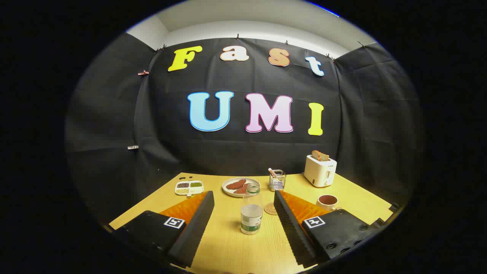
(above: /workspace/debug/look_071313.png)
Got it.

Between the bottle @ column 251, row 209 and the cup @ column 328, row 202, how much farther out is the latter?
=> 0.090 metres farther.
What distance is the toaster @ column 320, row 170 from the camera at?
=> Depth: 0.567 metres.
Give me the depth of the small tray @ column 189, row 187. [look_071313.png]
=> Around 0.546 metres.
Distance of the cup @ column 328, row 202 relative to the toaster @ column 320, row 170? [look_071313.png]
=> Around 0.257 metres, point to point.
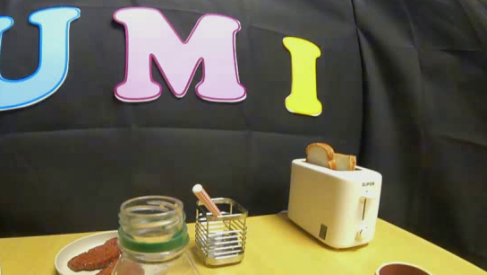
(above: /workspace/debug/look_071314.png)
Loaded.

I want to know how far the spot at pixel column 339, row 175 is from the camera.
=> 0.555 metres, roughly.
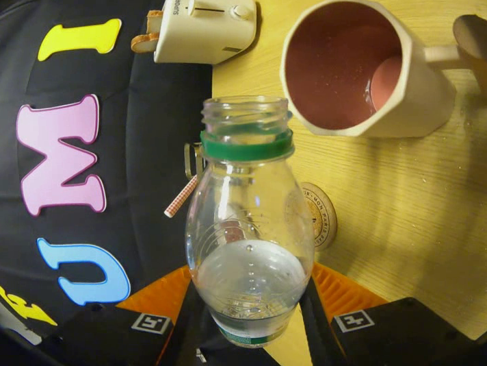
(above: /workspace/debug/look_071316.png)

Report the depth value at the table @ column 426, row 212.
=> It's about 0.136 metres away.
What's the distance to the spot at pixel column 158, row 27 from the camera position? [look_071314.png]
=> Roughly 0.702 metres.
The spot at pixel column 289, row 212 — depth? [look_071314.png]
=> I'd say 0.708 metres.
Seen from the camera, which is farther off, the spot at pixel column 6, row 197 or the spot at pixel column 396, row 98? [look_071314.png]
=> The spot at pixel column 396, row 98 is farther.
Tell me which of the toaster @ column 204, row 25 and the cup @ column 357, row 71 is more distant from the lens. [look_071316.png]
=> That's the toaster.
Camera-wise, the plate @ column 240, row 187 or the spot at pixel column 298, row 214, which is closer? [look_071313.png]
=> The spot at pixel column 298, row 214 is closest.
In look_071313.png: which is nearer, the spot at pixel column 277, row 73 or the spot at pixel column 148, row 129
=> The spot at pixel column 148, row 129 is closest.
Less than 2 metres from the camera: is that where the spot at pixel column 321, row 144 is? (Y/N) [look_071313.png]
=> Y
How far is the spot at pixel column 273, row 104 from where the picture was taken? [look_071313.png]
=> About 0.855 metres from the camera.
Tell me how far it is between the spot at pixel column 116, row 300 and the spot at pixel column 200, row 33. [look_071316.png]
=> That's roughly 0.902 metres.
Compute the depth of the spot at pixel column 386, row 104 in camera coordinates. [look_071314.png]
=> Looks like 1.169 metres.
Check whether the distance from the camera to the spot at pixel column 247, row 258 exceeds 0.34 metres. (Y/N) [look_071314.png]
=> Y
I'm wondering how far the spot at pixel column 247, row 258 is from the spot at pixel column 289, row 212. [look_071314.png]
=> About 0.256 metres apart.
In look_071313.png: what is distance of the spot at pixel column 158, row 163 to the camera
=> That's 0.734 metres.
